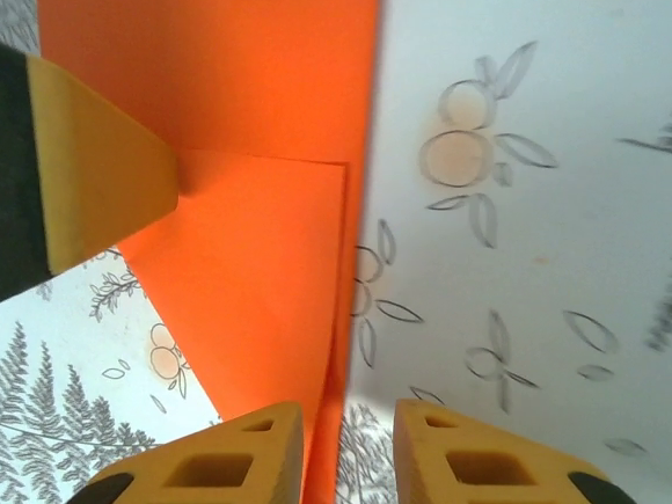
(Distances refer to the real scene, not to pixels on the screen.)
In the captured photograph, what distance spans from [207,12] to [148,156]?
3.6 centimetres

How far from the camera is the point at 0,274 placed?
0.071 meters

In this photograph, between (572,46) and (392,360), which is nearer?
(572,46)

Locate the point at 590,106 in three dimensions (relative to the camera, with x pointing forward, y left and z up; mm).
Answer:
(77, -44, 25)

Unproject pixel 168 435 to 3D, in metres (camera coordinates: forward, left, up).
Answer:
(0.134, 0.049, -0.054)

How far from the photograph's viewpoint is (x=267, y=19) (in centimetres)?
9.8

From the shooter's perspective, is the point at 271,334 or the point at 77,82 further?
the point at 271,334

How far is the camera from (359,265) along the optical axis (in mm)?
100

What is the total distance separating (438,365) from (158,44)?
0.099m

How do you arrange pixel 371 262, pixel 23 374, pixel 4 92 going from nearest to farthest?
pixel 4 92
pixel 371 262
pixel 23 374

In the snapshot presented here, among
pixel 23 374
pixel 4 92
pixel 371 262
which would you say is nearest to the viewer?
pixel 4 92

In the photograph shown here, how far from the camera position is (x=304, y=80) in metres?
0.097

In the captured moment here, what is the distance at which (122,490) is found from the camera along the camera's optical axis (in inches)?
2.41

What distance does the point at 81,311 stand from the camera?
13.9cm

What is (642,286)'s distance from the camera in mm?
79

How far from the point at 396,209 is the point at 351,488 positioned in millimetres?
70

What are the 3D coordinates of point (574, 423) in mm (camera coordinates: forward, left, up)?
(87, -47, -34)

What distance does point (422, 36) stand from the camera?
8.7cm

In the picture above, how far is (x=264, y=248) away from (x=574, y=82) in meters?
0.071

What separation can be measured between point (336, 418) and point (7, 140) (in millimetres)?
85

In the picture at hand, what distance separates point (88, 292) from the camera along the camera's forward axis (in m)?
0.137

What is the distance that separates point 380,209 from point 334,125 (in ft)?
0.065

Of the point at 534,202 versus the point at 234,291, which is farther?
the point at 234,291
